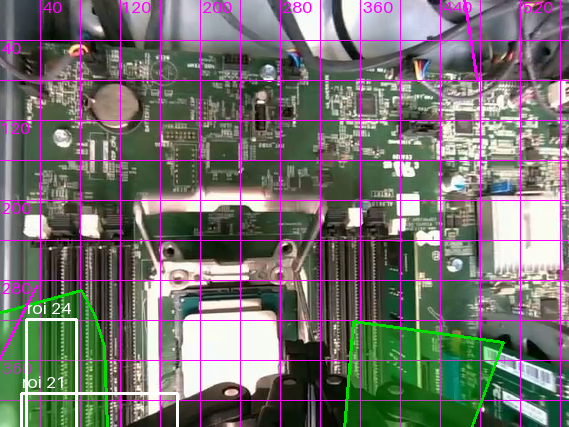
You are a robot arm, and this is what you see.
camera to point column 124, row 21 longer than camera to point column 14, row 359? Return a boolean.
true

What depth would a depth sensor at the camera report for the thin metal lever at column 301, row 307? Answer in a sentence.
From where the picture was taken, the thin metal lever at column 301, row 307 is about 6.8 inches away.

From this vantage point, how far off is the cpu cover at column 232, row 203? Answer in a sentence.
Seen from the camera, the cpu cover at column 232, row 203 lies at a depth of 6.7 inches.

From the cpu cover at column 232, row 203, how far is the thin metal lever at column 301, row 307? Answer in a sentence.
The segment joining the cpu cover at column 232, row 203 and the thin metal lever at column 301, row 307 has a length of 2.4 inches.

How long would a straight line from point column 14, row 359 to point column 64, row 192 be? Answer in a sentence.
The vector from point column 14, row 359 to point column 64, row 192 has a length of 2.9 inches.

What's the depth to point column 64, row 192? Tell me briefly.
Point column 64, row 192 is at a depth of 6.2 inches.

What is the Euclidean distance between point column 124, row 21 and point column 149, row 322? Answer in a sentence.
The vector from point column 124, row 21 to point column 149, row 322 has a length of 5.9 inches.

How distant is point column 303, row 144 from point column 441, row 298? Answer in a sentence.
Point column 303, row 144 lies at a distance from point column 441, row 298 of about 4.4 inches.

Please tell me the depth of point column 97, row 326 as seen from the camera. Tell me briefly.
Point column 97, row 326 is at a depth of 6.1 inches.

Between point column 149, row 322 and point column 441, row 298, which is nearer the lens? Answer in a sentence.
Comparing point column 441, row 298 and point column 149, row 322, the smaller distance from the camera belongs to point column 149, row 322.

